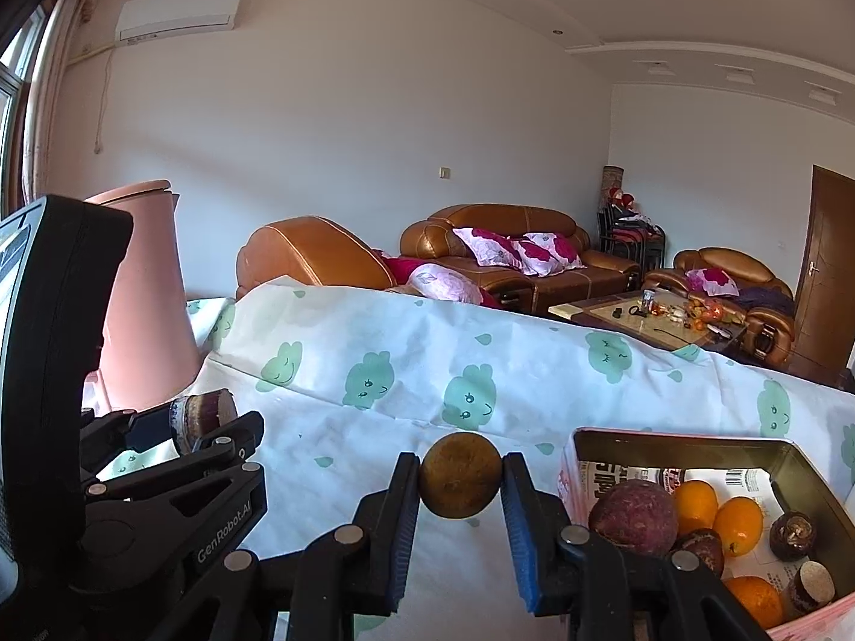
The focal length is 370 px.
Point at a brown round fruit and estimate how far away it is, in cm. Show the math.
Location: (460, 474)
Edges: (419, 474), (501, 477)
Apparent size = √((501 − 419)² + (477 − 474)²) = 82 px
Physical size ≈ 2.5 cm
Depth = focal length × physical size / apparent size = 370 × 2.5 / 82 = 11.3 cm
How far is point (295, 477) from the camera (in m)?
0.224
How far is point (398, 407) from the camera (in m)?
0.300
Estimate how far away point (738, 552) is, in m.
0.150
